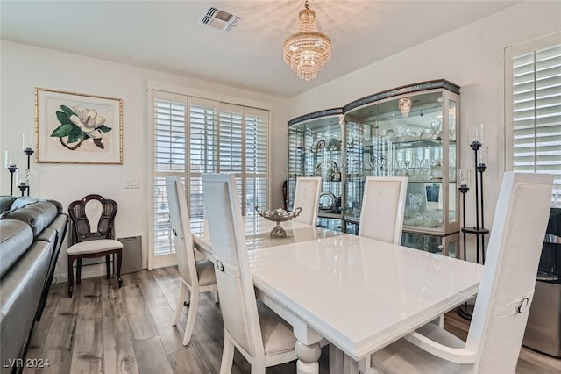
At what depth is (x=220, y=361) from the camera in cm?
175

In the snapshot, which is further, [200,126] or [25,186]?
[200,126]

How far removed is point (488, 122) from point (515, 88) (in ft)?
1.03

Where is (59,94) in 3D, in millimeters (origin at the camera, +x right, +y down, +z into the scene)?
(-2574, -1075, 3119)

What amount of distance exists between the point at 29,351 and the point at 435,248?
332 cm

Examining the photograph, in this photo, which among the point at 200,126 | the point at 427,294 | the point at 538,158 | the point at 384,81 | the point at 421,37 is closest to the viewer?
the point at 427,294

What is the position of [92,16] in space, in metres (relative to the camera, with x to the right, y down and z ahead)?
(-1.67, -1.52, 2.39)

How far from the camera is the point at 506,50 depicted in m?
2.31

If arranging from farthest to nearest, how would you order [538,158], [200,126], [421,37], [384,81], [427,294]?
[200,126] > [384,81] > [421,37] > [538,158] > [427,294]

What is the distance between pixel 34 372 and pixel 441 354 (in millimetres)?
2206

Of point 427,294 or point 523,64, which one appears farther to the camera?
point 523,64

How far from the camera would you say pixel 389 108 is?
2982 mm

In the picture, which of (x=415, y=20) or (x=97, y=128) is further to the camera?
(x=97, y=128)

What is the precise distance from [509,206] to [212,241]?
1.20 m

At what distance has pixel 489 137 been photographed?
2.43 metres

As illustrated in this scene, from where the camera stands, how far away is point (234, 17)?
2.39 m

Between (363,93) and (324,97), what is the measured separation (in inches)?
30.6

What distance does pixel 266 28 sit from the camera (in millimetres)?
2545

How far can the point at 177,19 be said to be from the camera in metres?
2.43

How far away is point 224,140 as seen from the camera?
13.6ft

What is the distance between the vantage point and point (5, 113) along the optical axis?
287cm

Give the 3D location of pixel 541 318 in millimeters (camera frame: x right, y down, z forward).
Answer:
(1813, 911, 1864)

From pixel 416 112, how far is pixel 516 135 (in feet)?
2.80
